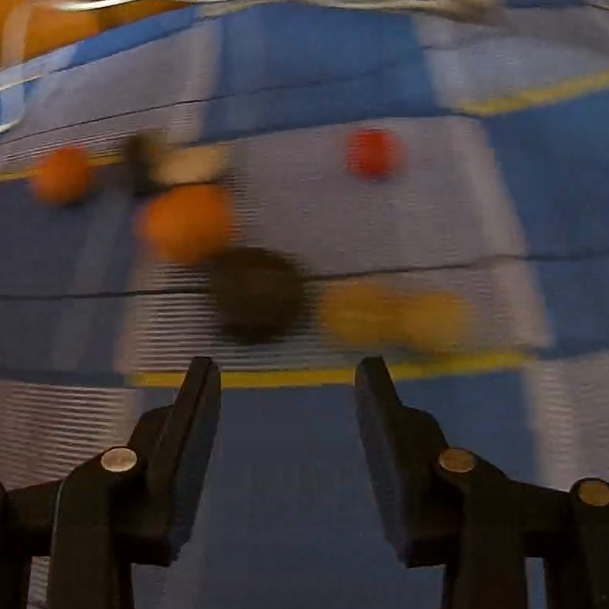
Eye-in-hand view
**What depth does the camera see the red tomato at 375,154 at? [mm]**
231 millimeters

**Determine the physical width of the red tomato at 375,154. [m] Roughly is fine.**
0.03 meters

